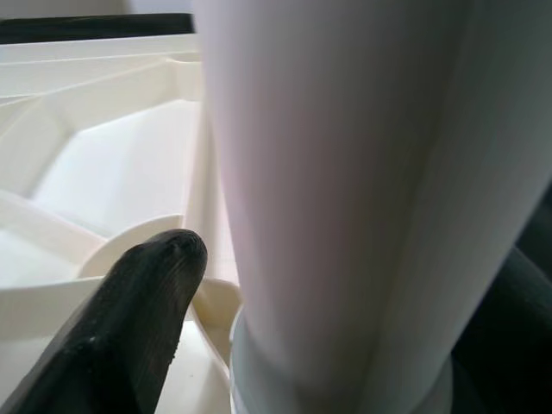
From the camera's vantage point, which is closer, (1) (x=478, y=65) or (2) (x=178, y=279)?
(1) (x=478, y=65)

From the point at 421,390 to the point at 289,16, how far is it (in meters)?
0.065

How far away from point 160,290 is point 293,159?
0.038 m

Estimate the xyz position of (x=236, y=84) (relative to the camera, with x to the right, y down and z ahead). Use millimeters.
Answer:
(-7, -21, 60)

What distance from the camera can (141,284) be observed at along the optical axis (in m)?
0.066

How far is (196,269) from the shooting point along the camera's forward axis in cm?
8.7

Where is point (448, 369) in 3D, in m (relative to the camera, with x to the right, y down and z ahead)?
(0.033, 0.032, 0.066)

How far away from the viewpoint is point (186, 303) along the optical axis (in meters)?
0.084

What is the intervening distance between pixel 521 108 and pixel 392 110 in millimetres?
20

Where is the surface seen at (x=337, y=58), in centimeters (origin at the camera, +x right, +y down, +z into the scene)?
(0.8, -1.9, 4.6)

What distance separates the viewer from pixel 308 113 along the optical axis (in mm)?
50

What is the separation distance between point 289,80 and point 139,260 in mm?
47

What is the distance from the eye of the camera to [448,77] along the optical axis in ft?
0.144

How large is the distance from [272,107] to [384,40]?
0.018 metres

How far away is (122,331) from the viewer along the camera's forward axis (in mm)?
58

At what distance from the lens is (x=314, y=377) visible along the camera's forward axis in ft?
0.203

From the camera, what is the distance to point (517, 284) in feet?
0.198

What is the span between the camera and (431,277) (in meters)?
0.057

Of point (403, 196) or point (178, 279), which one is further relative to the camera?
point (178, 279)
